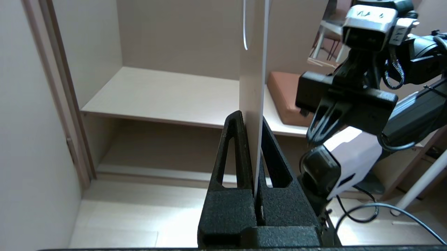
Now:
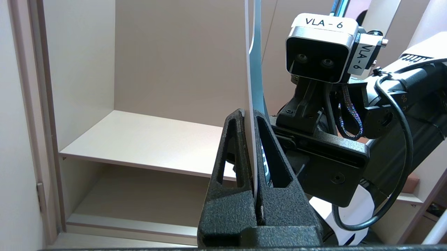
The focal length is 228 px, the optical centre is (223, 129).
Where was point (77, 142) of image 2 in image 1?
[95, 99]
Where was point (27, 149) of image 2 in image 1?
[53, 107]
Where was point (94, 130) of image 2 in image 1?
[108, 87]
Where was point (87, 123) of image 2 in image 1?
[101, 81]
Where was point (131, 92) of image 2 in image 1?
[138, 47]
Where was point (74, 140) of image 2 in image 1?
[92, 97]
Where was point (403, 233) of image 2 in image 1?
[400, 174]
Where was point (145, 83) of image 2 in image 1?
[151, 37]
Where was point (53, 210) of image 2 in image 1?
[83, 161]
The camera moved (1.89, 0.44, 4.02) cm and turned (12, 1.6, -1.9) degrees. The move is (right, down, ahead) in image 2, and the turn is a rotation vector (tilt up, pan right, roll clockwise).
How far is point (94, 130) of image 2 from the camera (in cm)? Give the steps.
In image 1: (108, 87)
Lens distortion: small
Without the rotation = (108, 87) rotated by (-12, -1.6, 1.9) degrees = (103, 131)
Parallax in x = 103 - 94 = 9 px, too small to triangulate
Estimated depth ≈ 101.7 cm
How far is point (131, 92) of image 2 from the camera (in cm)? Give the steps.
In image 1: (138, 47)
Lens distortion: small
Without the rotation = (138, 47) rotated by (-12, -1.6, 1.9) degrees = (137, 95)
Parallax in x = 137 - 131 = 6 px, too small to triangulate
Estimated depth ≈ 123.8 cm
